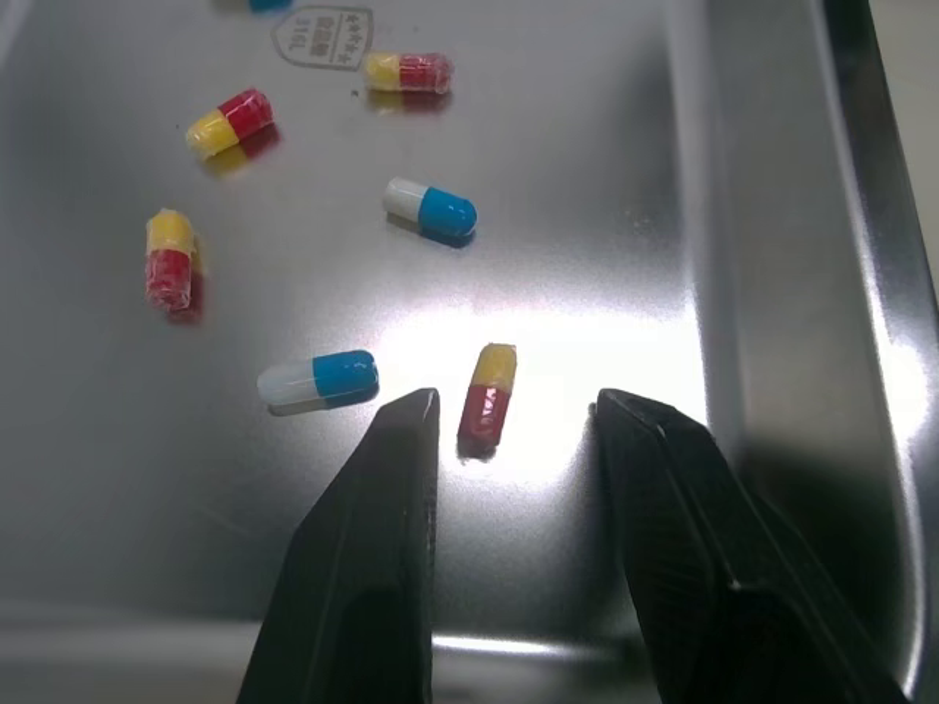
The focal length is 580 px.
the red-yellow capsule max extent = 2.1 cm
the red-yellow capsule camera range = 10.0 cm
